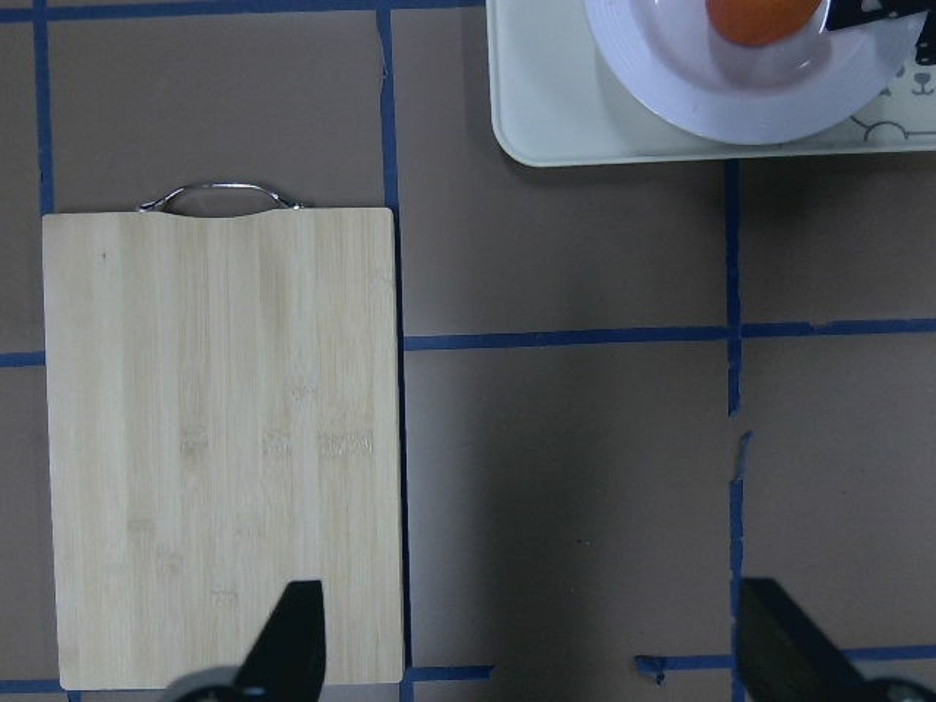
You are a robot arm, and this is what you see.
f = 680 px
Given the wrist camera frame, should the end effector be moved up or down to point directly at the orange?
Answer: Up
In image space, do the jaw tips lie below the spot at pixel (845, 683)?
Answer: No
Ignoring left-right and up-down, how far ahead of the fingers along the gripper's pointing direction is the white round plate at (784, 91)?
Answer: Around 343 mm
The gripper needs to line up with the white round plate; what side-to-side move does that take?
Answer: Right by 205 mm
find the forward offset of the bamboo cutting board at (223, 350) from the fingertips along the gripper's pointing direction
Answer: Around 314 mm
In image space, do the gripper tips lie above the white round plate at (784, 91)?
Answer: No
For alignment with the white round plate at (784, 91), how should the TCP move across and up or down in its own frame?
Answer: Right by 205 mm, up by 205 mm
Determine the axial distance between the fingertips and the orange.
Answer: Around 308 mm
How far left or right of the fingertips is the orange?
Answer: Right by 167 mm
